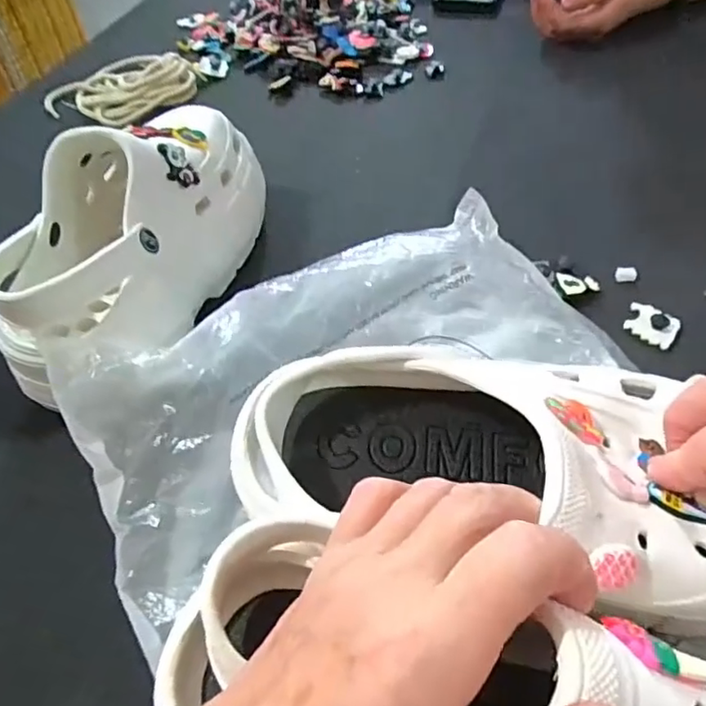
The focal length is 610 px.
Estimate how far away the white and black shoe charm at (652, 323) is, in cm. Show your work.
Opposite edges: (629, 307), (680, 332)
Actual size ≈ 3.5 cm
Size in the image = √((680 - 629)² + (332 - 307)²) = 57 px
Depth = focal length · actual size / size in the image = 610 · 3.5 / 57 = 37.5 cm
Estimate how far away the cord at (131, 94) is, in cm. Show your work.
Opposite edges: (55, 118), (192, 63)
Actual size ≈ 14.8 cm
Size in the image = √((192 - 55)² + (118 - 63)²) = 148 px
Depth = focal length · actual size / size in the image = 610 · 14.8 / 148 = 61.0 cm
